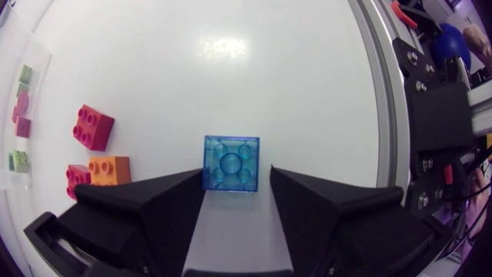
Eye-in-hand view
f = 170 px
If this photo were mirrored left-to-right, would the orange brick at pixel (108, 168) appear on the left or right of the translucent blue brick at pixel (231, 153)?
right

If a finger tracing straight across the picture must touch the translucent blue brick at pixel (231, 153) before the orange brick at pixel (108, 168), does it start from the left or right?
right

